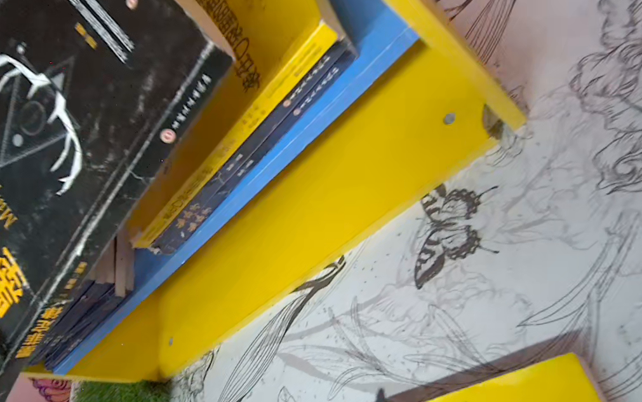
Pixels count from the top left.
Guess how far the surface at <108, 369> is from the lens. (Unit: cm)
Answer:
49.9 centimeters
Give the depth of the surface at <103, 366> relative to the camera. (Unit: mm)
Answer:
496 millimeters
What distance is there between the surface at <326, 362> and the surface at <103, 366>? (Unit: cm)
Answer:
29.0 centimeters
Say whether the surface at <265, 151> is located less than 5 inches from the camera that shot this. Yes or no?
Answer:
No
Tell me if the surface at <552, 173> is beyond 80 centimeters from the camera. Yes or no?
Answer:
No
